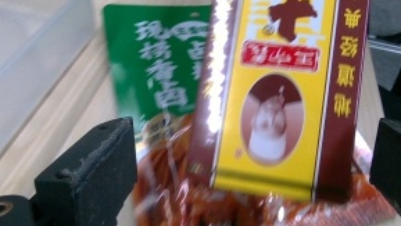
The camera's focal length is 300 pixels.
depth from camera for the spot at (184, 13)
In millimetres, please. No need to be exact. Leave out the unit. 282
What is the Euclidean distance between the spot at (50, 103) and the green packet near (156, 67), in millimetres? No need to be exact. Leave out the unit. 78
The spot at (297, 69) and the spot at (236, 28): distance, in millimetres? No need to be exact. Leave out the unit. 31
